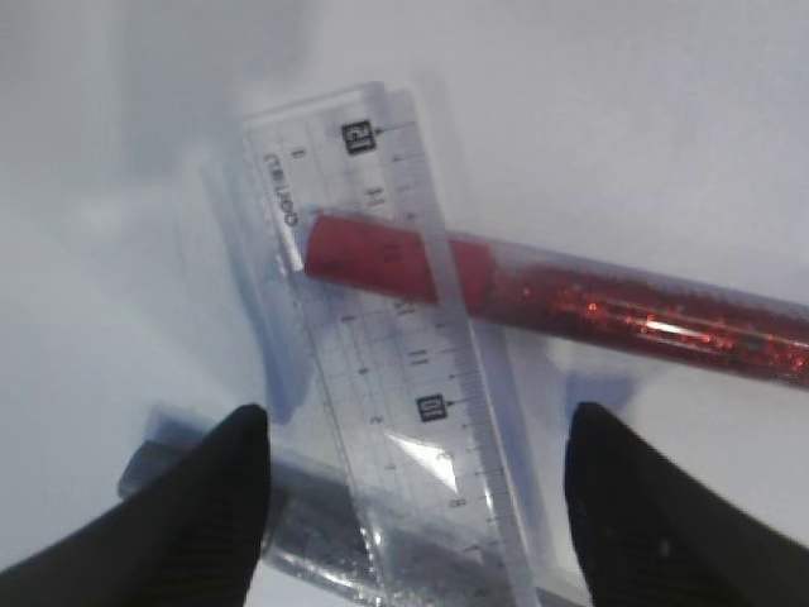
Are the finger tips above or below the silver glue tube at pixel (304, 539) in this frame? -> above
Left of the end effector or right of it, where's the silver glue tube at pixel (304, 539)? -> left
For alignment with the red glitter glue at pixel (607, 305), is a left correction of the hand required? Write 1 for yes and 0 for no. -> 0
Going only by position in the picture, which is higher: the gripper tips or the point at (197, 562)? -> the gripper tips
